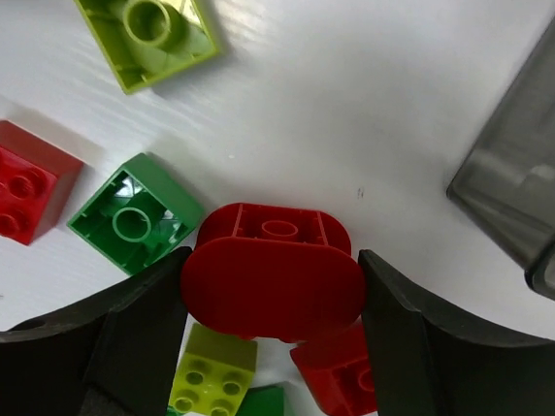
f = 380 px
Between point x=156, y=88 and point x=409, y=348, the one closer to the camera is point x=409, y=348.
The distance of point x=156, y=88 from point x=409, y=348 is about 12 cm.
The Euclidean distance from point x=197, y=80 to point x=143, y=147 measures 3 cm.
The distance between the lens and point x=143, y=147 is 14 cm.
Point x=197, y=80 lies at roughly 14 cm from the camera.
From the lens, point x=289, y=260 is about 12 cm away.
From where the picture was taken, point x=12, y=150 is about 13 cm away.
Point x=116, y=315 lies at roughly 8 cm from the camera.
